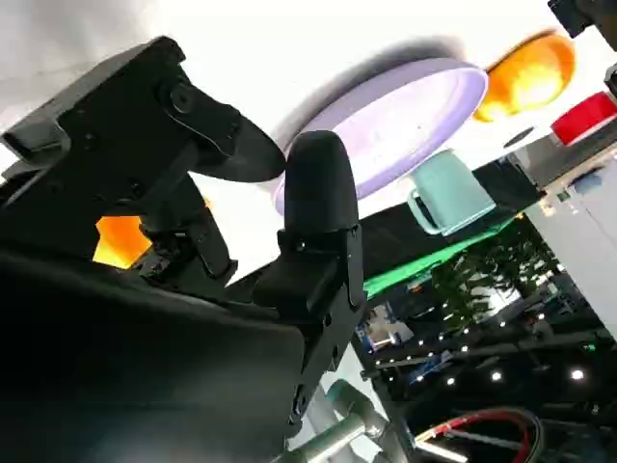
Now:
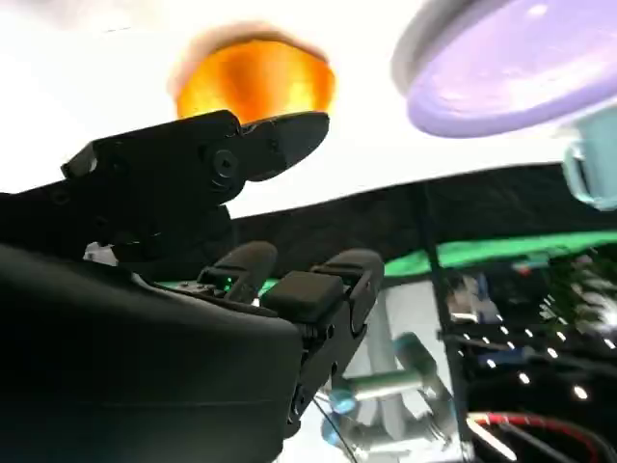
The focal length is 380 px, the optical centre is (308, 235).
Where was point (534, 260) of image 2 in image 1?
[421, 278]
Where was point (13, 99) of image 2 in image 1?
out of view
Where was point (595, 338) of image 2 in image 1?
[492, 323]
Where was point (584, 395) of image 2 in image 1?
[499, 378]
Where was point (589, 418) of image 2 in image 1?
[510, 396]
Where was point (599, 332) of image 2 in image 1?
[493, 317]
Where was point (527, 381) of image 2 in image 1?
[452, 383]
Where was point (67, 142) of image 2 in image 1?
out of view
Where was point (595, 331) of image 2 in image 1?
[490, 318]
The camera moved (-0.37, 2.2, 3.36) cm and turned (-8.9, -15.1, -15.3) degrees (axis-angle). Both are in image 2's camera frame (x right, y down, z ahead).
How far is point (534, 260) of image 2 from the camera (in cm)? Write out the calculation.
In image 1: (421, 278)
Lens distortion: small
Without the rotation = (421, 278) rotated by (8.9, 15.1, 15.3) degrees = (529, 266)
Disparity in y = 266 − 260 = 6 px, too small to triangulate
Depth by eye ≈ 138.0 cm
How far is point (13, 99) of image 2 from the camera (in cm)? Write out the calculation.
In image 1: out of view, so can't triangulate
Depth by eye ≈ 22.7 cm
